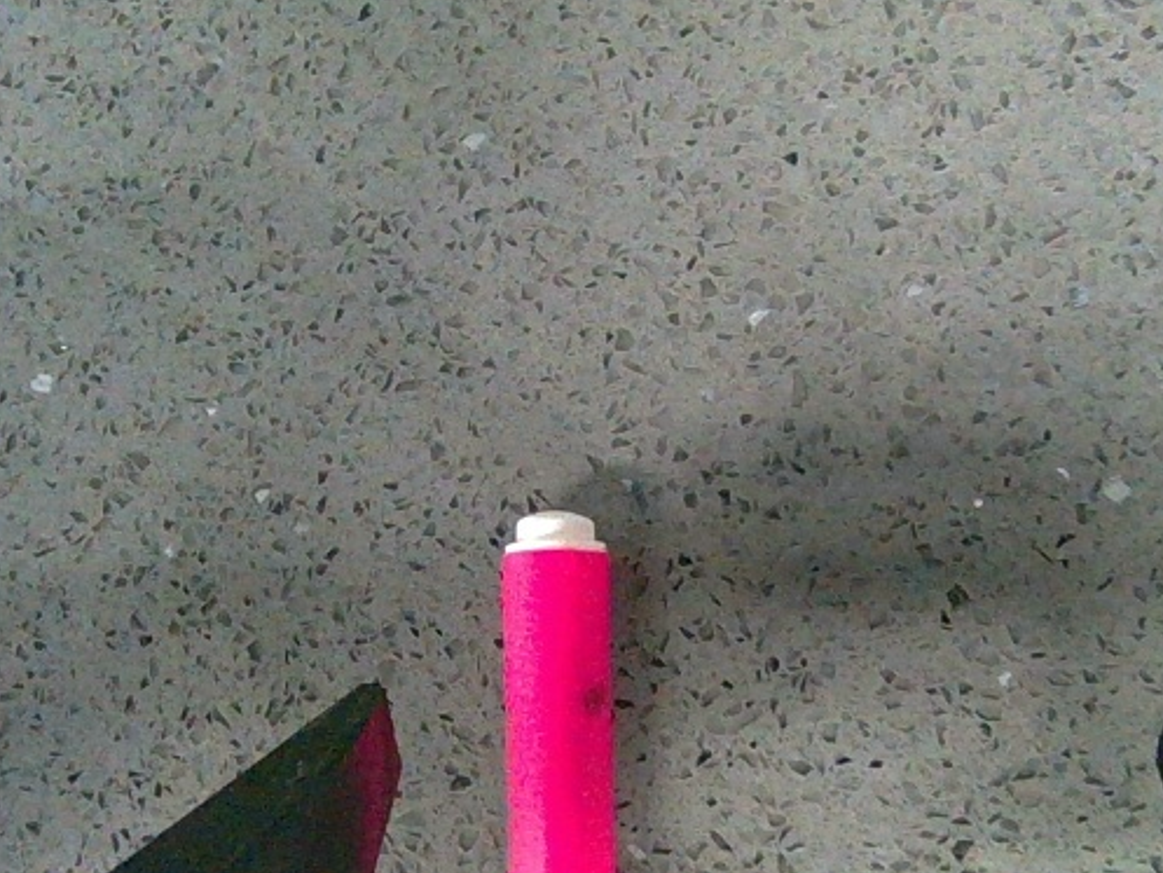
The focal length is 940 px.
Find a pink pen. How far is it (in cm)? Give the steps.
Pixel: (555, 567)
Edge pixels: (508, 786), (611, 784)
Apparent span = sqrt((611 - 508)^2 + (786 - 784)^2) = 103 px
True span ≈ 1.4 cm
Distance = focal length * true span / apparent span = 940 * 1.4 / 103 = 12.8 cm
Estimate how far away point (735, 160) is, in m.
0.153
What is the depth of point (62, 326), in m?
0.168
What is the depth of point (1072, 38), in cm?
14.7
